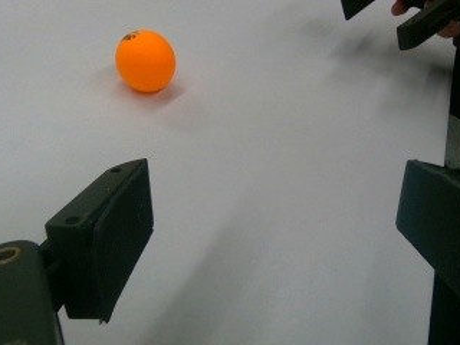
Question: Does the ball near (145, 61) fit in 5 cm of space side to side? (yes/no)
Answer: Yes

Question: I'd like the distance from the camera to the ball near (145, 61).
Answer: The camera is 200 mm from the ball near (145, 61).

